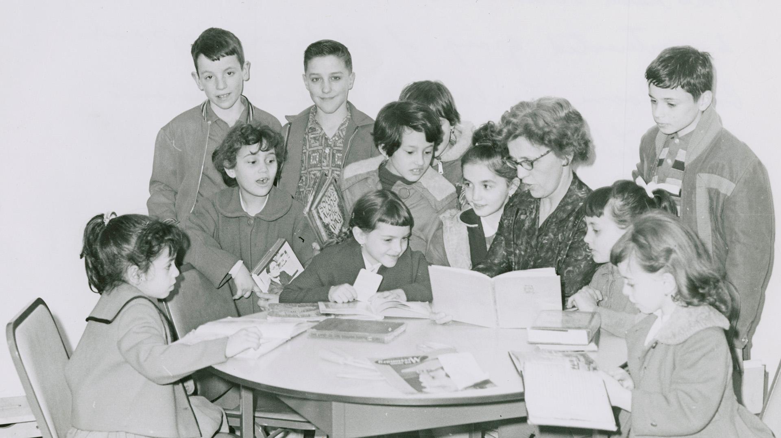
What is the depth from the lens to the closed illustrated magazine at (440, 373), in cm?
214.1
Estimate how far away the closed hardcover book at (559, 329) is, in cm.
241.6
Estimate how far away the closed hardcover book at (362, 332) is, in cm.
256.6
